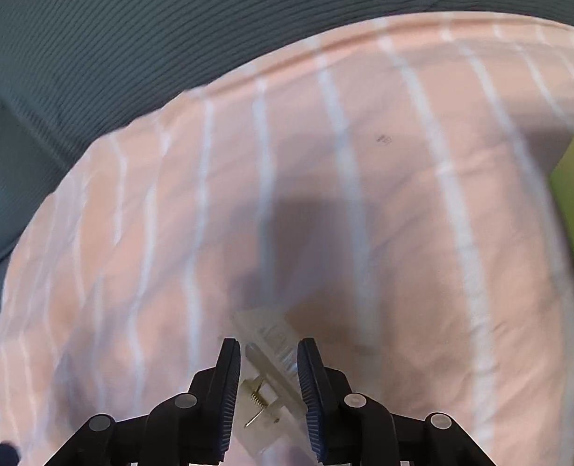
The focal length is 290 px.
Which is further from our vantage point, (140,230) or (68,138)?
(68,138)

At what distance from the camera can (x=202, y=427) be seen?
0.065 m

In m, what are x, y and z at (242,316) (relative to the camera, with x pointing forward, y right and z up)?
(0.142, -0.023, -0.043)

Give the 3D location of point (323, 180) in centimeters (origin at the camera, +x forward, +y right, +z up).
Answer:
(16.4, 2.1, 3.0)

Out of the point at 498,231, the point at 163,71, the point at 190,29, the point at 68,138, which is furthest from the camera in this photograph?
the point at 68,138

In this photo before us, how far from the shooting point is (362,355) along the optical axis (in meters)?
0.124

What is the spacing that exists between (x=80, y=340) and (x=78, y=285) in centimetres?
5.6

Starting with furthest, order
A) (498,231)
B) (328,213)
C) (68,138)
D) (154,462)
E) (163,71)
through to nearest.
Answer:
1. (68,138)
2. (163,71)
3. (328,213)
4. (498,231)
5. (154,462)

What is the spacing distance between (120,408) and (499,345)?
25.2 cm

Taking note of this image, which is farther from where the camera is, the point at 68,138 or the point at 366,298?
the point at 68,138

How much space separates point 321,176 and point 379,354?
0.334 feet

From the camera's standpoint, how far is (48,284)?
0.232m

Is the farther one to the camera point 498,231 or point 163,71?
point 163,71

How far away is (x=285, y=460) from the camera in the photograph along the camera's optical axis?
0.114 metres

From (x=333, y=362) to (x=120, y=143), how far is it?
0.912 feet

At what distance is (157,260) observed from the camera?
0.662 feet

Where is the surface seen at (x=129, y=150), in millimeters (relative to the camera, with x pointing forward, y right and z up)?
(255, -157, 89)

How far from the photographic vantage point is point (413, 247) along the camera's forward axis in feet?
0.433

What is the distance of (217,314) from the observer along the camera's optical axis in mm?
164

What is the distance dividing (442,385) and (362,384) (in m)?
0.039

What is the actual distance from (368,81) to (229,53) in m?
0.114

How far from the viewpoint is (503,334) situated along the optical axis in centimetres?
9.9

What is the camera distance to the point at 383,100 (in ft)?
0.526
